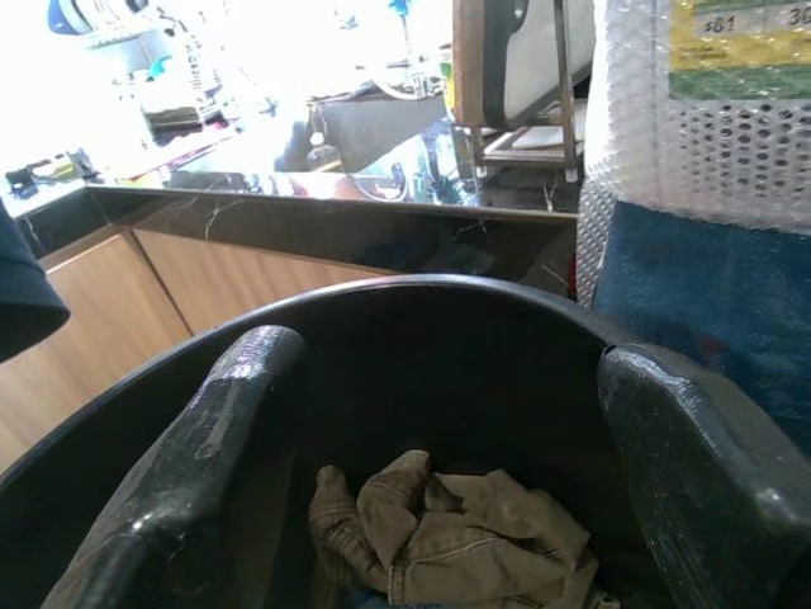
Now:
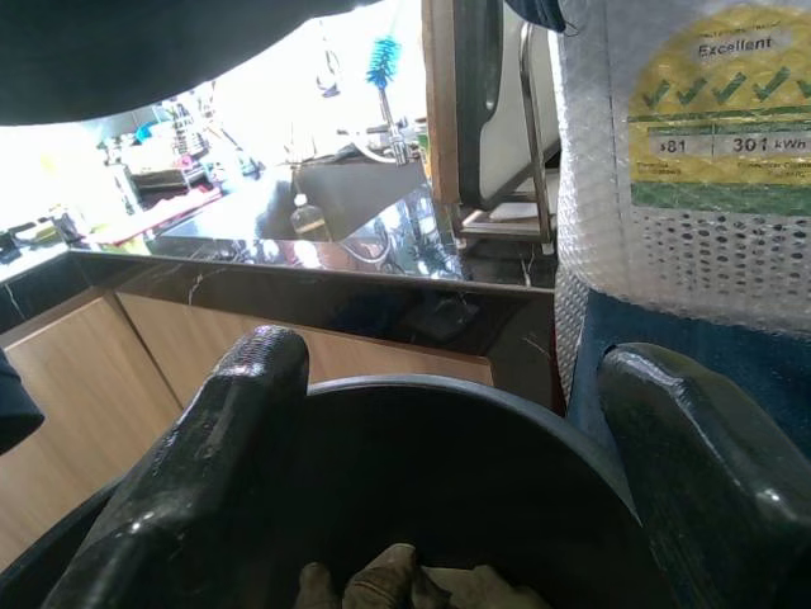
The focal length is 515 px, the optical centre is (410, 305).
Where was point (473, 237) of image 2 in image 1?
[494, 165]
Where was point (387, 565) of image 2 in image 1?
[401, 469]
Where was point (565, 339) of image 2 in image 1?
[586, 265]
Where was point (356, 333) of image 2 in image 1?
[372, 264]
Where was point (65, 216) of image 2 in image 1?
[80, 151]
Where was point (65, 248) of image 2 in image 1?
[82, 183]
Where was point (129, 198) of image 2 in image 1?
[145, 136]
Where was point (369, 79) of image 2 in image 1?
[390, 5]
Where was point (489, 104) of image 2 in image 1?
[518, 12]
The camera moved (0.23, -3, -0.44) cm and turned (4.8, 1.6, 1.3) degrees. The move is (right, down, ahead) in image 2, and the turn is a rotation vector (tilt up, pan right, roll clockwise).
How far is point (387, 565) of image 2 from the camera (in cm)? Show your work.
Same point in image 1: (401, 469)
Lens distortion: small
Corrected for the turn = (401, 469) rotated by (-4.8, -1.6, -1.3) degrees = (390, 518)
Disparity in y = 518 - 565 = -47 px
Pixels from centre = 518 - 305 = 213 px
Depth = (focal length × move down - pixels from centre × move ahead) / disparity = (515 × (-3) - 213 × (-0.44)) / (-47) = (-1545 - (-93.72)) / (-47) = -1451.28 / (-47) = 30.9 cm
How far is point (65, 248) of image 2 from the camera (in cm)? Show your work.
Same point in image 1: (82, 183)
Lens distortion: small
Corrected for the turn = (82, 183) rotated by (-4.8, -1.6, -1.3) degrees = (65, 234)
Disparity in y = 234 - 248 = -14 px
Pixels from centre = 234 - 305 = -71 px
Depth = (focal length × move down - pixels from centre × move ahead) / disparity = (515 × (-3) - (-71) × (-0.44)) / (-14) = (-1545 - 31.24) / (-14) = -1576.24 / (-14) = 112.6 cm
